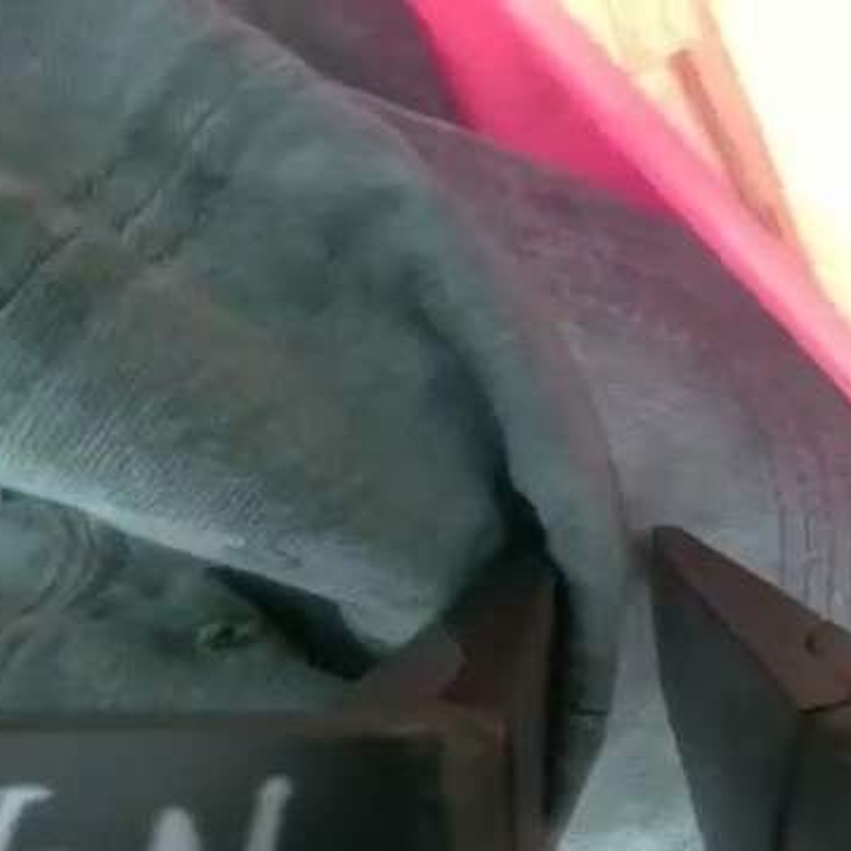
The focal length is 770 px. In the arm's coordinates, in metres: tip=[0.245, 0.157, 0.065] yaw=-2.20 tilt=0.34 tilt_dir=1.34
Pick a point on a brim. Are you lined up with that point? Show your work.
Brim: pixel (793, 471)
Spot straight below the gripper: (609, 567)
Offset right in the image ≈ 0.025 m
Offset up in the image ≈ -0.003 m
Image right, in the arm's axes = (cos(yaw), sin(yaw)) = (cos(-2.20), sin(-2.20)) = (-0.589, -0.808)
Image up, in the arm's axes = (-sin(yaw), cos(yaw)) = (0.808, -0.589)
Move = offset right × image right + offset up × image up = 0.025 × (-0.589, -0.808) + (-0.003) × (0.808, -0.589) = (-0.017, -0.018) m
Goal = tip + move = (0.245, 0.157) + (-0.017, -0.018) = (0.228, 0.139) m
Distance to move = √((-0.017)² + (-0.018)²) = 0.025 m
Lined up (within 0.02 m)? 0.025 ≥ 0.02, so no
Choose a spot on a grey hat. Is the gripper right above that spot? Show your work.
Grey hat: pixel (176, 308)
Spot straight below the gripper: (609, 567)
Offset right in the image ≈ -0.050 m
Offset up in the image ≈ 0.039 m
Image right, in the arm's axes = (cos(yaw), sin(yaw)) = (cos(-2.20), sin(-2.20)) = (-0.589, -0.808)
Image up, in the arm's axes = (-sin(yaw), cos(yaw)) = (0.808, -0.589)
Move = offset right × image right + offset up × image up = -0.050 × (-0.589, -0.808) + 0.039 × (0.808, -0.589) = (0.061, 0.017) m
Goal = tip + move = (0.245, 0.157) + (0.061, 0.017) = (0.306, 0.174) m
Distance to move = √(0.061² + 0.017²) = 0.063 m
Lined up (within 0.02 m)? 0.063 ≥ 0.02, so no
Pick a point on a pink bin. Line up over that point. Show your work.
Pink bin: pixel (556, 95)
Spot straight below the gripper: (609, 567)
Offset right in the image ≈ -0.029 m
Offset up in the image ≈ 0.057 m
Image right, in the arm's axes = (cos(yaw), sin(yaw)) = (cos(-2.20), sin(-2.20)) = (-0.589, -0.808)
Image up, in the arm's axes = (-sin(yaw), cos(yaw)) = (0.808, -0.589)
Move = offset right × image right + offset up × image up = -0.029 × (-0.589, -0.808) + 0.057 × (0.808, -0.589) = (0.063, -0.010) m
Goal = tip + move = (0.245, 0.157) + (0.063, -0.010) = (0.308, 0.147) m
Distance to move = √(0.063² + (-0.010)²) = 0.064 m
Lined up already (within 0.02 m)? 0.064 ≥ 0.02, so no
